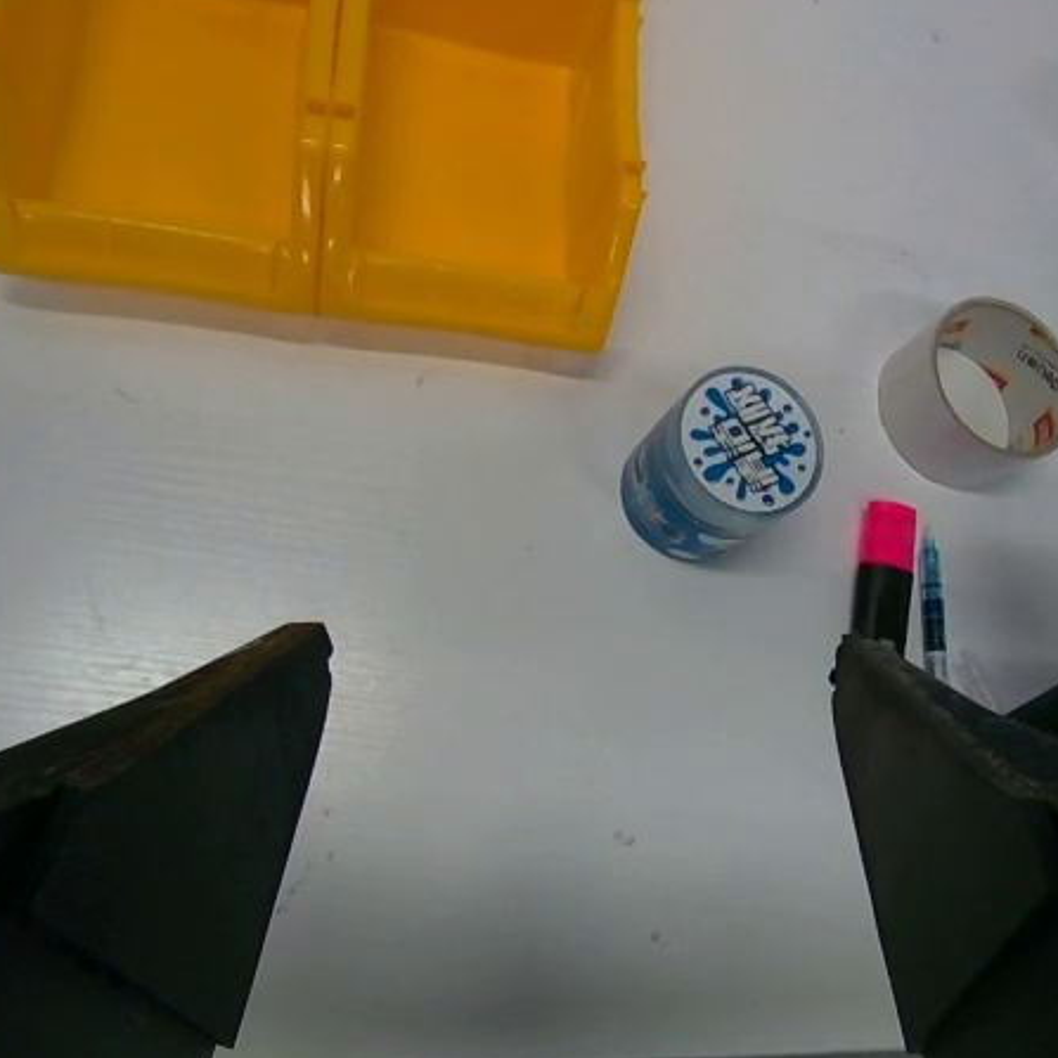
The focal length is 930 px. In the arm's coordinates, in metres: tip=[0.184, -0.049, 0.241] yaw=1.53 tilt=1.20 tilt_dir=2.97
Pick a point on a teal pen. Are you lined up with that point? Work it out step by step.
Teal pen: pixel (931, 576)
Spot straight below the gripper: (413, 755)
Gap right in the picture ≈ 0.240 m
Gap up in the picture ≈ 0.091 m
Picture right, in the arm's axes = (cos(yaw), sin(yaw)) = (cos(1.53), sin(1.53)) = (0.041, 0.999)
Picture up, in the arm's axes = (-sin(yaw), cos(yaw)) = (-0.999, 0.041)
Move = gap right × picture right + gap up × picture up = 0.240 × (0.041, 0.999) + 0.091 × (-0.999, 0.041) = (-0.081, 0.243) m
Target = tip + move = (0.184, -0.049) + (-0.081, 0.243) = (0.103, 0.194) m
Length of the move = √((-0.081)² + 0.243²) = 0.256 m
Lined up (within 0.02 m)? 0.256 ≥ 0.02, so no
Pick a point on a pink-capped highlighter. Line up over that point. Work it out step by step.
Pink-capped highlighter: pixel (888, 526)
Spot straight below the gripper: (413, 755)
Gap right in the picture ≈ 0.211 m
Gap up in the picture ≈ 0.110 m
Picture right, in the arm's axes = (cos(yaw), sin(yaw)) = (cos(1.53), sin(1.53)) = (0.041, 0.999)
Picture up, in the arm's axes = (-sin(yaw), cos(yaw)) = (-0.999, 0.041)
Move = gap right × picture right + gap up × picture up = 0.211 × (0.041, 0.999) + 0.110 × (-0.999, 0.041) = (-0.101, 0.215) m
Target = tip + move = (0.184, -0.049) + (-0.101, 0.215) = (0.083, 0.166) m
Length of the move = √((-0.101)² + 0.215²) = 0.238 m
Lined up to begin with (within 0.02 m)? 0.238 ≥ 0.02, so no
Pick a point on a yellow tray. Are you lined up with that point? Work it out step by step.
Yellow tray: pixel (394, 147)
Spot straight below the gripper: (413, 755)
Gap right in the picture ≈ -0.028 m
Gap up in the picture ≈ 0.270 m
Picture right, in the arm's axes = (cos(yaw), sin(yaw)) = (cos(1.53), sin(1.53)) = (0.041, 0.999)
Picture up, in the arm's axes = (-sin(yaw), cos(yaw)) = (-0.999, 0.041)
Move = gap right × picture right + gap up × picture up = -0.028 × (0.041, 0.999) + 0.270 × (-0.999, 0.041) = (-0.271, -0.017) m
Target = tip + move = (0.184, -0.049) + (-0.271, -0.017) = (-0.087, -0.066) m
Length of the move = √((-0.271)² + (-0.017)²) = 0.272 m
Lined up (within 0.02 m)? 0.272 ≥ 0.02, so no
